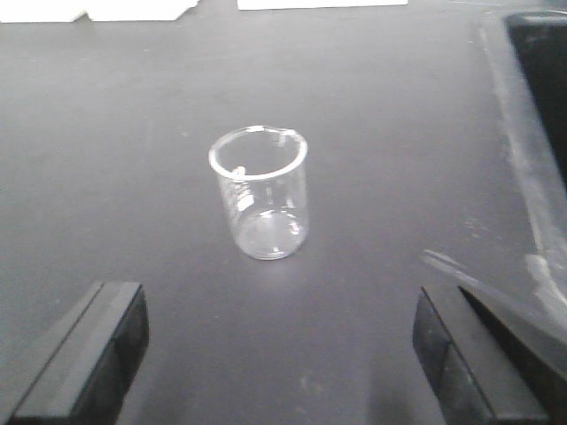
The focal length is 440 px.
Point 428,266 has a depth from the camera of 22.6 centimeters.
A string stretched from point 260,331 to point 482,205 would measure 15.0 centimeters.
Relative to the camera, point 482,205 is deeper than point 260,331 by 5.5 centimeters.
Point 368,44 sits 47.8 centimeters from the camera.
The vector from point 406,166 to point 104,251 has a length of 19.8 centimeters.
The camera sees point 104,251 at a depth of 25.8 centimeters.
